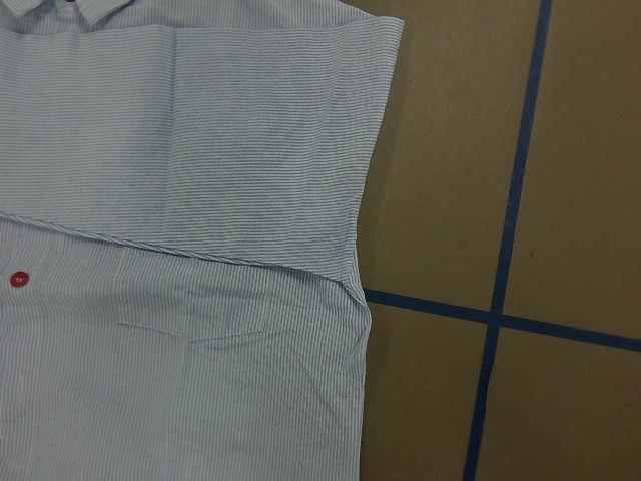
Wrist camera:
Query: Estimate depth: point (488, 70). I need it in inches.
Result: I'd estimate 15.5 in.
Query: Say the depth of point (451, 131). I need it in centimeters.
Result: Somewhere near 38.7 cm.
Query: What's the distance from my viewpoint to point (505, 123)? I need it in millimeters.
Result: Its depth is about 389 mm.
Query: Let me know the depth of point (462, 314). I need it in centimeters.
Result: Approximately 37.3 cm.
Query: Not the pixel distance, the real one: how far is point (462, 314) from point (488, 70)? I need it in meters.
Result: 0.206 m
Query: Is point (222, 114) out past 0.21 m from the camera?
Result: yes
